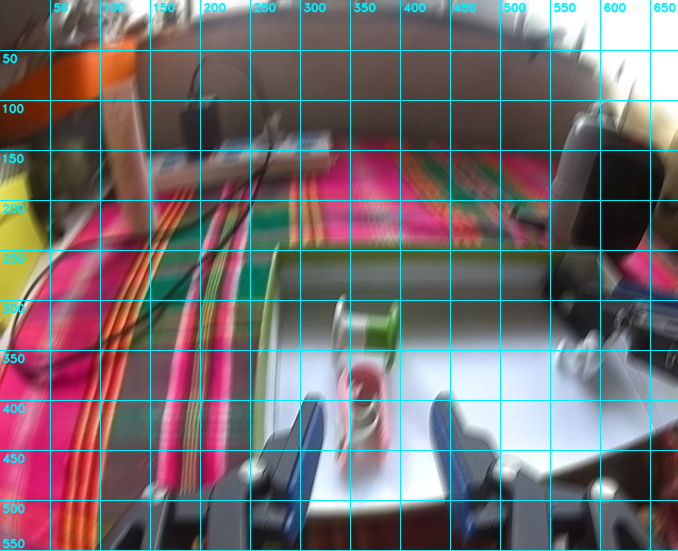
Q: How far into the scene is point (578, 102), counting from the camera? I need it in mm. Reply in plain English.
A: 474 millimetres or so.
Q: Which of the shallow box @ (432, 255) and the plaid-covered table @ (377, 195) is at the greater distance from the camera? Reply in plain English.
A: The plaid-covered table is the more distant one.
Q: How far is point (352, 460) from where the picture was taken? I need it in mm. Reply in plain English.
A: 133 millimetres.
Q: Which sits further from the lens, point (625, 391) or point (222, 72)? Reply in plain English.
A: Looks like point (222, 72).
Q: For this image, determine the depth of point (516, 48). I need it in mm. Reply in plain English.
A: Point (516, 48) sits about 427 millimetres away.
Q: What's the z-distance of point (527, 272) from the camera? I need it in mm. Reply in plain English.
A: Point (527, 272) sits about 215 millimetres away.
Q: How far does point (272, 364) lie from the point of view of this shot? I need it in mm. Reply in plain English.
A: About 158 millimetres from the camera.
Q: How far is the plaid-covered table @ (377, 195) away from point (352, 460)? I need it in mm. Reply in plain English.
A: Looks like 255 millimetres.
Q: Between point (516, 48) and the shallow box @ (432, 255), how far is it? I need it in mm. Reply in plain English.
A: That's roughly 510 millimetres.
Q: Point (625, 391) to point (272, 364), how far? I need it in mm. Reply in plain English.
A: Around 221 millimetres.
